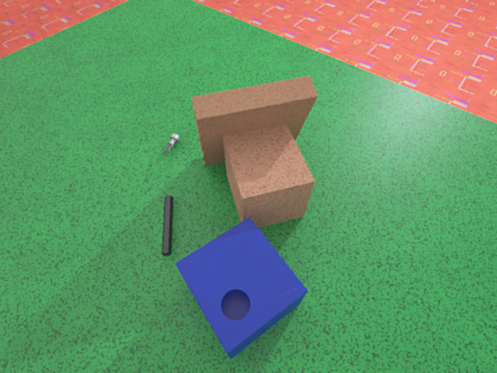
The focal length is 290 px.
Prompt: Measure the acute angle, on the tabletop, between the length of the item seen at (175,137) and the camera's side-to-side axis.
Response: About 70°.

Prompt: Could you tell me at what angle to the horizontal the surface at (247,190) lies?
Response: About 0°.

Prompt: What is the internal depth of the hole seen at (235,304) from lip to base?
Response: About 1.5 cm.

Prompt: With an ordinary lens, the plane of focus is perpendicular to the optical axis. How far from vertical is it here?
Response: About 56°.

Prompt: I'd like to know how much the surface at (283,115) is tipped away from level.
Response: About 73°.

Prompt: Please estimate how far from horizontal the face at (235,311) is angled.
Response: About 0°.

